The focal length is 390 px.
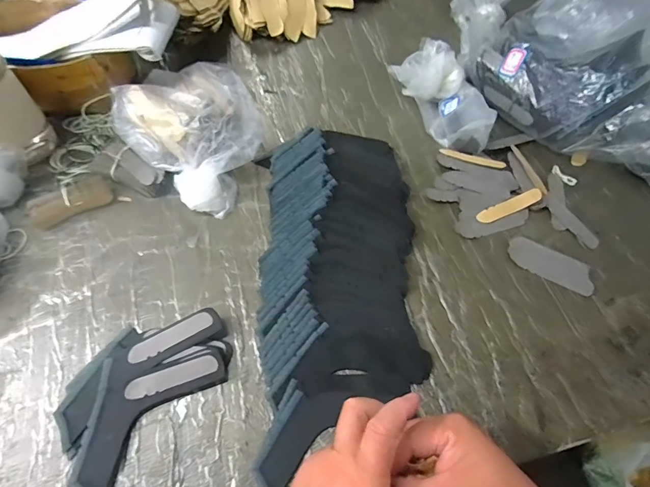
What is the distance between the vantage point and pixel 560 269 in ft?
1.42

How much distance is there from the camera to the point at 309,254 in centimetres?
42.3

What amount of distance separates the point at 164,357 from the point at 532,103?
0.53 meters

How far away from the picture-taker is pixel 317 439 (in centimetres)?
35.4

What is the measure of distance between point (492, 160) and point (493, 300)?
7.47 inches

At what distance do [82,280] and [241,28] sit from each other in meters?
0.45

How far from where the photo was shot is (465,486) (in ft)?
0.85

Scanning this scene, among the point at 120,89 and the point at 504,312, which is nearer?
the point at 504,312

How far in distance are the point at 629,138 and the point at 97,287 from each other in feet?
2.15

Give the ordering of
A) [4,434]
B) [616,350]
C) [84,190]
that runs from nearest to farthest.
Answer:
[4,434]
[616,350]
[84,190]

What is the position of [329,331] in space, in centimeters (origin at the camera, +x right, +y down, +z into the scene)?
(0.5, 8.9, 39.2)

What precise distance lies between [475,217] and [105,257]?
1.439 ft

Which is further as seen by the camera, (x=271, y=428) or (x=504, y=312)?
(x=504, y=312)

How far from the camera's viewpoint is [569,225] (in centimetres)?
46.8

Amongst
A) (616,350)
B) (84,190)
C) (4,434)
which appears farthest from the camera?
(84,190)

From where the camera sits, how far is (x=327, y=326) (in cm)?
39.4

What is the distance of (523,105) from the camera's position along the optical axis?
1.668ft

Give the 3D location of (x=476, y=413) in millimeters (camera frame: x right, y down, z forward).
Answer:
(142, 159, 365)

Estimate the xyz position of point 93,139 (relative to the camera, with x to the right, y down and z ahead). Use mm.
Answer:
(-304, -136, 511)

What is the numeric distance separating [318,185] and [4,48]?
48.0 centimetres

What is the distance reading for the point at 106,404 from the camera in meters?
0.36

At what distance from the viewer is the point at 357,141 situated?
51.8 centimetres

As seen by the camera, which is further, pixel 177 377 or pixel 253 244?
pixel 253 244
